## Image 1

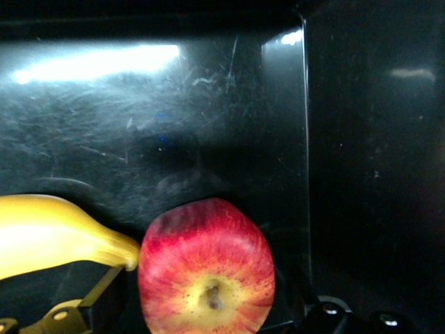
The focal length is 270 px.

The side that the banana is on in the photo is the left.
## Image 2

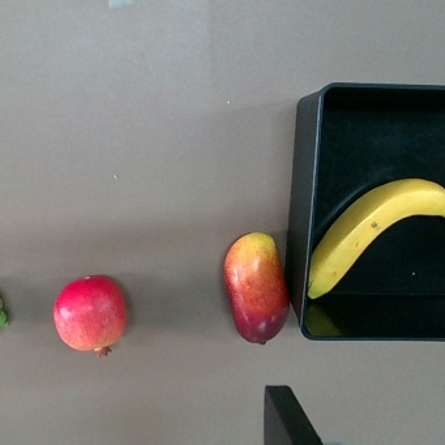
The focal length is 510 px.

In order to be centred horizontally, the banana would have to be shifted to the left.
